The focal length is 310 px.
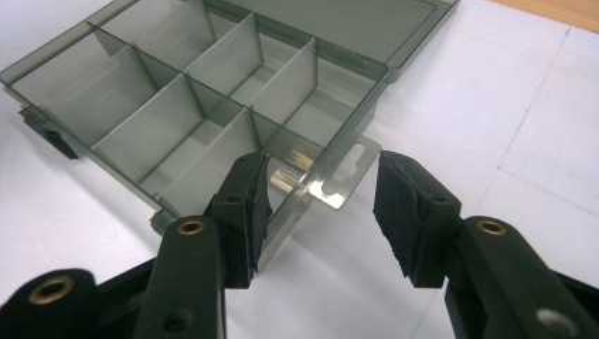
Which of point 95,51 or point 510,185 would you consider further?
point 95,51

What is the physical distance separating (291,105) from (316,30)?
90 millimetres

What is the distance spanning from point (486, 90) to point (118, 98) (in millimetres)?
246

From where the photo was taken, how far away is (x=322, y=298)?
14.9 cm

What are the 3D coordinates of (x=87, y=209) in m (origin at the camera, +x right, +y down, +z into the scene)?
(-0.126, 0.024, 0.180)

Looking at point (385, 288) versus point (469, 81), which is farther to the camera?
point (469, 81)

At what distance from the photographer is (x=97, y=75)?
182mm

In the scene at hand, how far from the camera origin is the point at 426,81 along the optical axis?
0.710 ft

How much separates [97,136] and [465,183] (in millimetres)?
230

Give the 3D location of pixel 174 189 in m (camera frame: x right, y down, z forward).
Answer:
(-0.057, 0.009, 0.139)

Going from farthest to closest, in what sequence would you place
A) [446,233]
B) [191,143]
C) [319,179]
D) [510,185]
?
1. [191,143]
2. [510,185]
3. [319,179]
4. [446,233]

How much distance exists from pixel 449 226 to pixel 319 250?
3.76 inches

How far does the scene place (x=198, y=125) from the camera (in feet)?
0.67

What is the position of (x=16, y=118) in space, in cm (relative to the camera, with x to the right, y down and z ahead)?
(-20.4, -3.7, 22.0)

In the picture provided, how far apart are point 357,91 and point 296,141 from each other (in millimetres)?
84

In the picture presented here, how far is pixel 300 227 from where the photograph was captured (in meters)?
0.17

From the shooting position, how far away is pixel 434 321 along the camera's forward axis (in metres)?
0.14

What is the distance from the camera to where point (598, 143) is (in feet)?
0.60

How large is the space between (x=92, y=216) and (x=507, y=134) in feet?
0.84

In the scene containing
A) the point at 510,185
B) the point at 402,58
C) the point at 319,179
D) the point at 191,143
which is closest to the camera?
the point at 319,179

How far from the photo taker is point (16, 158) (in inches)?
7.95

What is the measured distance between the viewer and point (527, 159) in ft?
0.59

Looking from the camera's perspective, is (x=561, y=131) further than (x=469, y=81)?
No
